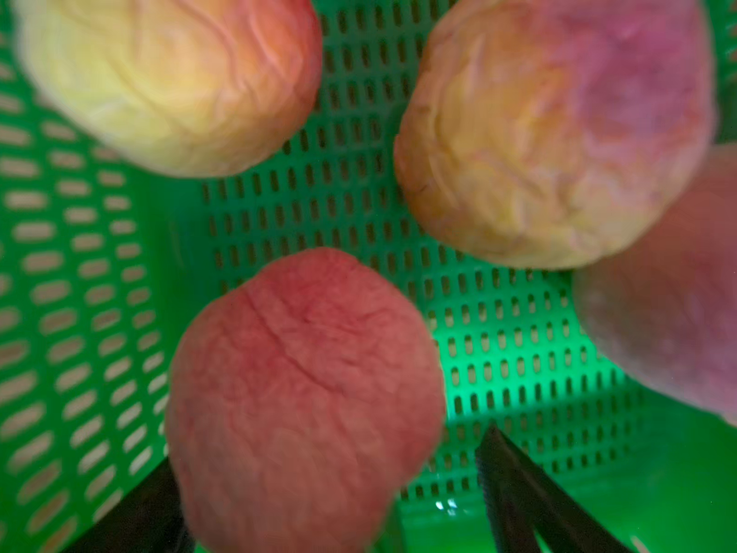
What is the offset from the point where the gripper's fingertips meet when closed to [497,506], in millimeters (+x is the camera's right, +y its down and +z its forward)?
(42, 11, -6)

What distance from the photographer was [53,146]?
0.240 ft

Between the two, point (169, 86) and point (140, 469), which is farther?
point (140, 469)

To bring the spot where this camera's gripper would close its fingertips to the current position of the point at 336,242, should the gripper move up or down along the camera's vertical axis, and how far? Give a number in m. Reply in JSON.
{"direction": "up", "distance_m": 0.061}

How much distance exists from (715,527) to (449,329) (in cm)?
13.1

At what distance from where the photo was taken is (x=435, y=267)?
12.7cm

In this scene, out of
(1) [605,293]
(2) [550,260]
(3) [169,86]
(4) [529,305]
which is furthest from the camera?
(4) [529,305]

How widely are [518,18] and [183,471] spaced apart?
0.360 ft

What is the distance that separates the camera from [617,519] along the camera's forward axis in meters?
0.151

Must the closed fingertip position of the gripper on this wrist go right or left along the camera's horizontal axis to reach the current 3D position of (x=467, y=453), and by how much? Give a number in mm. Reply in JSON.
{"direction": "right", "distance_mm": 49}

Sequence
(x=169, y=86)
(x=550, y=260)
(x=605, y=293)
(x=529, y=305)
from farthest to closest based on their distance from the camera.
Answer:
(x=529, y=305) > (x=605, y=293) > (x=550, y=260) > (x=169, y=86)

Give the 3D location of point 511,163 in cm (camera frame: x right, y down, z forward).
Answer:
(2.9, -2.2, 6.6)

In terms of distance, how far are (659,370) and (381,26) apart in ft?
0.457

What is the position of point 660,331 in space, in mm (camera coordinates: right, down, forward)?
(83, 15, 95)

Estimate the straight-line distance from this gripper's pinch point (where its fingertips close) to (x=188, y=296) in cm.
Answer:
7.9

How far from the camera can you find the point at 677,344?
9.2cm

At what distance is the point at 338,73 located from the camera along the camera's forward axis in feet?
0.371

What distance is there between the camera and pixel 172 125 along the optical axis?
0.197 feet

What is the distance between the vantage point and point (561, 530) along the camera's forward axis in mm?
65

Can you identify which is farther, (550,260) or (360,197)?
(360,197)

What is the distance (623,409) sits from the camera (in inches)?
5.68

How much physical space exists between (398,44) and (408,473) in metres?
0.129

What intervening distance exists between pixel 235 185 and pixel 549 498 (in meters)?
0.126

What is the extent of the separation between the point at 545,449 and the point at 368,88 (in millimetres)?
159

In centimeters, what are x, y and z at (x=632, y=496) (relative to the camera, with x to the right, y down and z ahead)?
(11.8, 9.2, 15.0)

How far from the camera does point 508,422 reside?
5.53 inches

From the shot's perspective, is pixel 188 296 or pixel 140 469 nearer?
pixel 140 469
